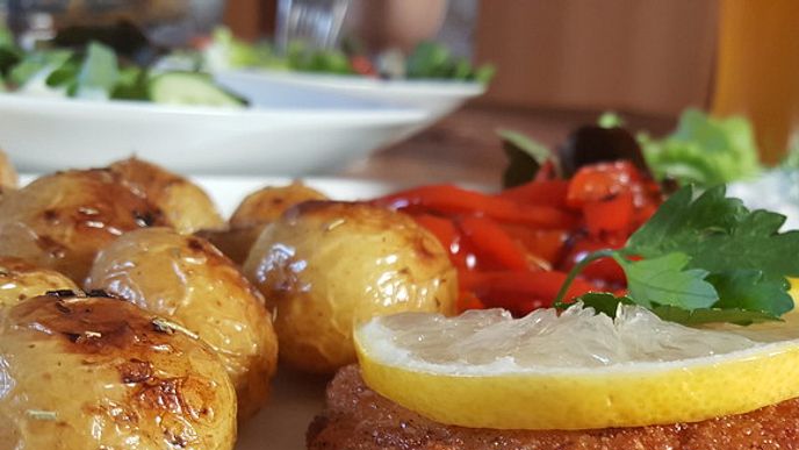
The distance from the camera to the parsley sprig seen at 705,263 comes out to 24.4 cm.
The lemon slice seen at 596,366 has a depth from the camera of 21.2 cm.
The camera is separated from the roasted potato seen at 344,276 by 26.7 cm.
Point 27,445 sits 21.0 cm from the camera.
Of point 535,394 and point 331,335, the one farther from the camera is point 331,335.
